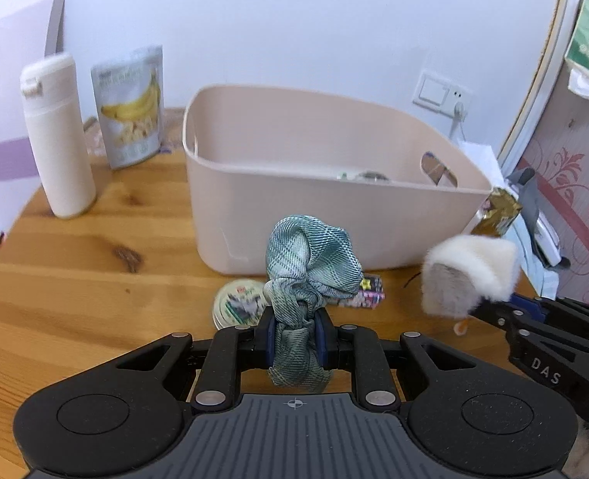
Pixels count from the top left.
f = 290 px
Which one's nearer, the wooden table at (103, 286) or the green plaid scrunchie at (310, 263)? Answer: The green plaid scrunchie.
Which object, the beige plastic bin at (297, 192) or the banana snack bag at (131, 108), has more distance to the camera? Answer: The banana snack bag.
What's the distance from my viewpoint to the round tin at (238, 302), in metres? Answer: 0.212m.
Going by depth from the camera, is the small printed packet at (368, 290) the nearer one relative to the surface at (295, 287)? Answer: Nope.
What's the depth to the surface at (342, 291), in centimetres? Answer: 13.7cm.
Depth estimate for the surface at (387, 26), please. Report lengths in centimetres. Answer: 44.8cm.
